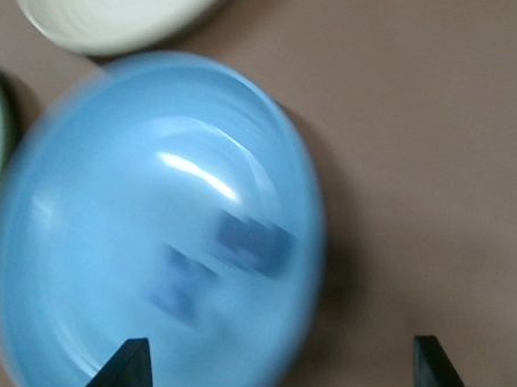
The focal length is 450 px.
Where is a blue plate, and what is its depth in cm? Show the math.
Location: (160, 209)
Edges: (105, 361), (240, 75)
Size in pixels = sqrt((240 - 105)^2 + (361 - 75)^2) = 316 px
True size ≈ 17.0 cm
Distance = focal length * true size / size in pixels = 450 * 17.0 / 316 = 24.2 cm
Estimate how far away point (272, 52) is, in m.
0.26
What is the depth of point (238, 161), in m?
0.24
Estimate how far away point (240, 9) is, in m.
0.27
